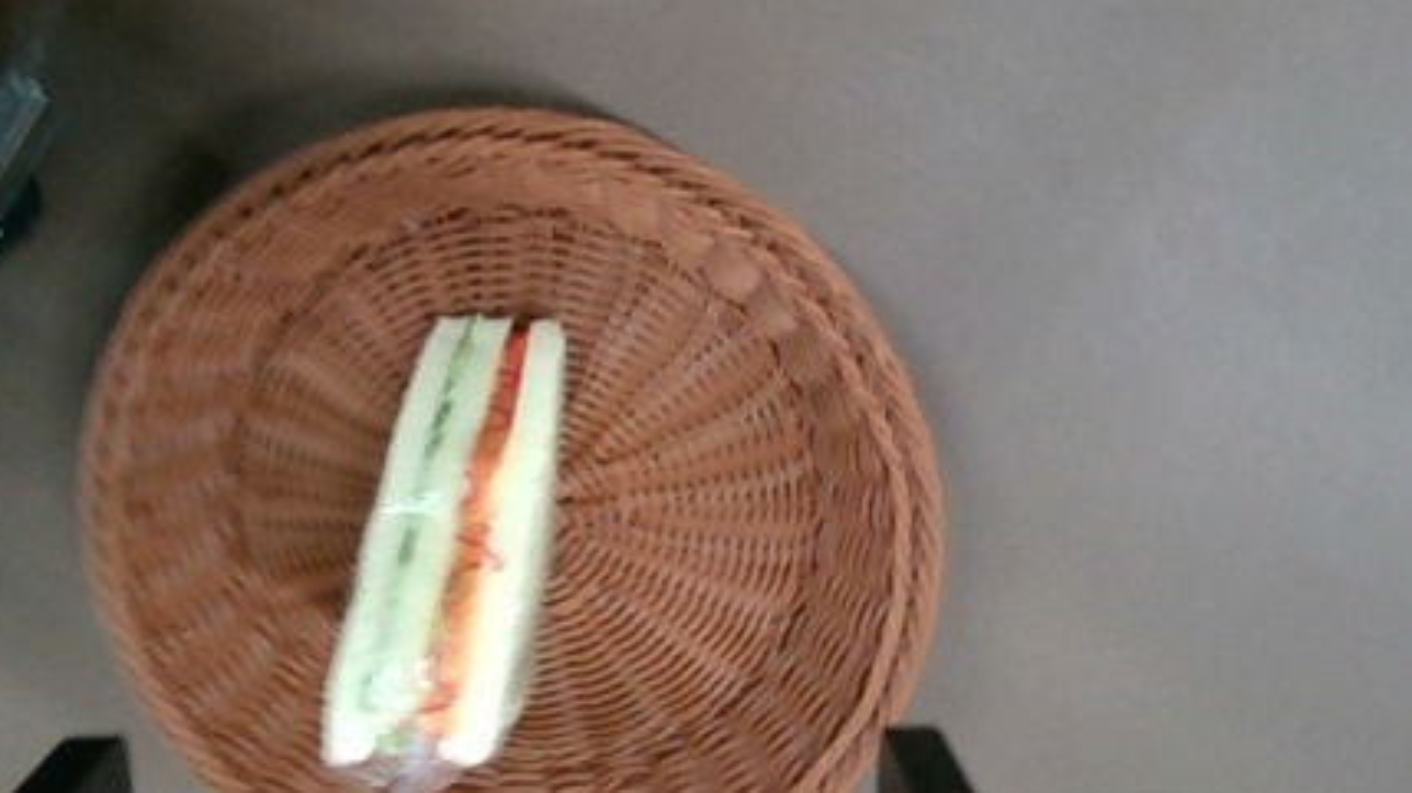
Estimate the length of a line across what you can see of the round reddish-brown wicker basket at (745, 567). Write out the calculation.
Actual span ≈ 28.9 cm
Opposite edges: (83, 514), (939, 514)
Span in pixels = 939 - 83 = 856 px
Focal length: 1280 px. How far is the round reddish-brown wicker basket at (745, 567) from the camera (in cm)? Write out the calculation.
Depth = focal length · actual span / span in pixels = 1280 · 28.9 / 856 = 43.2 cm
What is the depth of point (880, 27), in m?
0.43
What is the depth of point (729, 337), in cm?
44.8
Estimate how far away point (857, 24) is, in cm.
43.4
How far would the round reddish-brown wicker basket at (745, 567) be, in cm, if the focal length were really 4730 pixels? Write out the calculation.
Depth = focal length · actual span / span in pixels = 4730 · 28.9 / 856 = 159.7 cm
